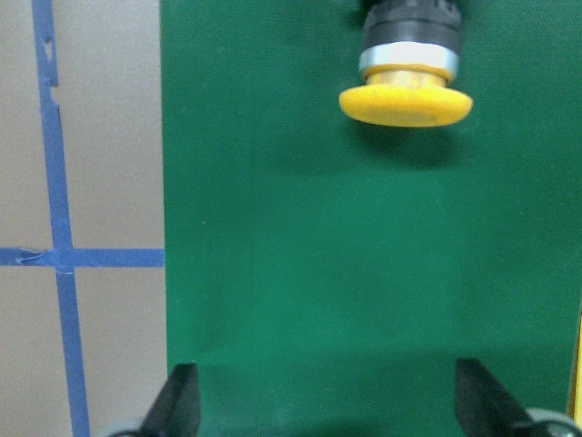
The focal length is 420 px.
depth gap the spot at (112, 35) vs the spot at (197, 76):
66 millimetres
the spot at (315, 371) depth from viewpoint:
156 millimetres
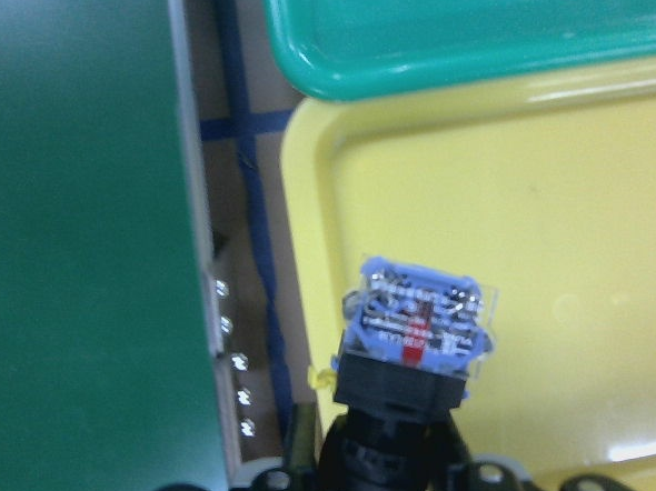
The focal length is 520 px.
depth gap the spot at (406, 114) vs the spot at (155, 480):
43 millimetres
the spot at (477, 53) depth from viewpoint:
223 millimetres
